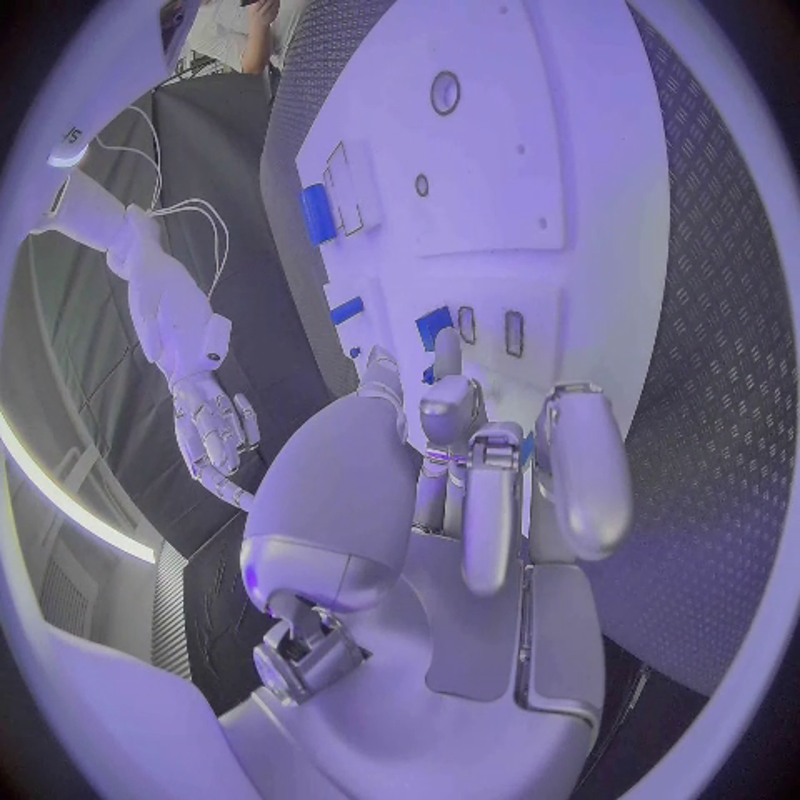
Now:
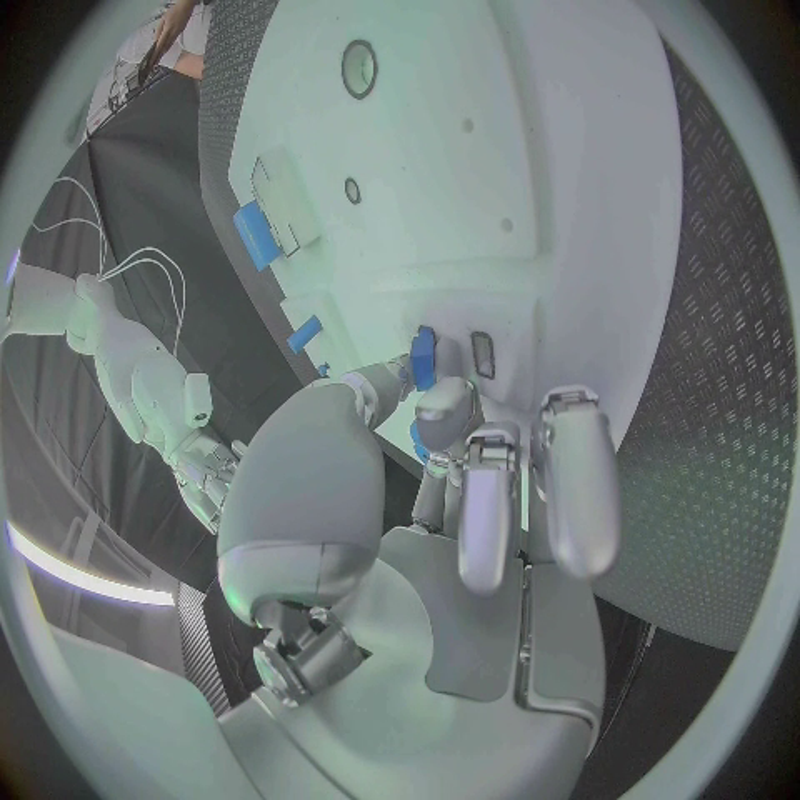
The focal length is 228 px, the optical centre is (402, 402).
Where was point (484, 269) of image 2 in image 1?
[520, 260]
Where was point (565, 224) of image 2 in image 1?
[584, 227]
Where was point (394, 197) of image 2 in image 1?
[457, 194]
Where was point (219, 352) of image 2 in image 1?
[244, 329]
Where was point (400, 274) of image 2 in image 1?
[450, 261]
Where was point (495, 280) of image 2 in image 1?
[529, 270]
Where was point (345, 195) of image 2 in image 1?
[414, 189]
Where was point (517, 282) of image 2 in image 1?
[546, 272]
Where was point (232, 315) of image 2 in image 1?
[263, 299]
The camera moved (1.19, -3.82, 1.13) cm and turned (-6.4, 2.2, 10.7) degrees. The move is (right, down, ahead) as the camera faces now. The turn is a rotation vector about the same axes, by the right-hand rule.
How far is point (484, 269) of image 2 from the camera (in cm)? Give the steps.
Match in image 1: (520, 260)
Lens distortion: too large to triangulate
Depth by eye: about 8.8 cm
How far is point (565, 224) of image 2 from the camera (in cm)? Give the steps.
Match in image 1: (584, 227)
Lens distortion: too large to triangulate
Depth by eye: about 5.5 cm
